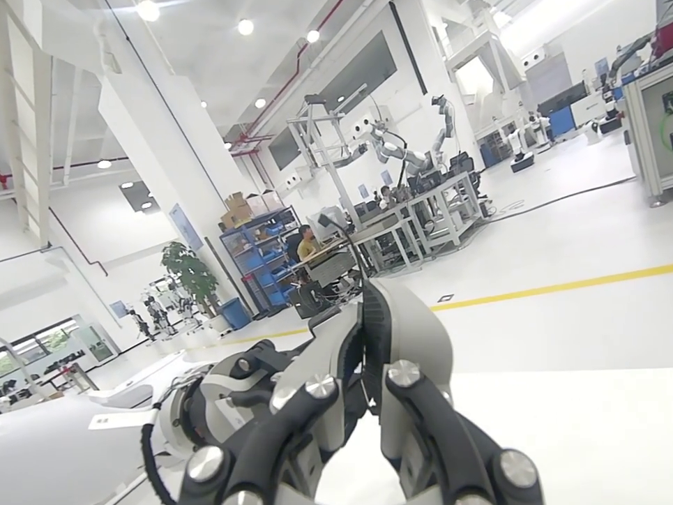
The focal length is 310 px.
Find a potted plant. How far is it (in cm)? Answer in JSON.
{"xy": [178, 257], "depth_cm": 505.7}
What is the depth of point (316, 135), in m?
3.983
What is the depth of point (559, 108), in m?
5.471
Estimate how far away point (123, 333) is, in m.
6.059
